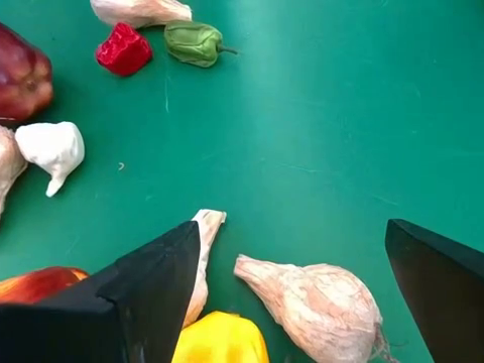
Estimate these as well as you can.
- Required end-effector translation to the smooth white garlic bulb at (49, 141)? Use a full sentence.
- Along the gripper's own axes, the smooth white garlic bulb at (49, 141) is offset from the fingertips by 127 mm to the left, 13 mm up and 82 mm forward.
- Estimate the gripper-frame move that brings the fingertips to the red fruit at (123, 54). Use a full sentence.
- The hand-frame displacement from the fingertips to the red fruit at (123, 54) is 99 mm to the left, 59 mm up and 133 mm forward.
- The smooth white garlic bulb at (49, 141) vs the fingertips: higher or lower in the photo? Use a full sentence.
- The smooth white garlic bulb at (49, 141) is higher in the photo.
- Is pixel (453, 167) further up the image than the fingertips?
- Yes.
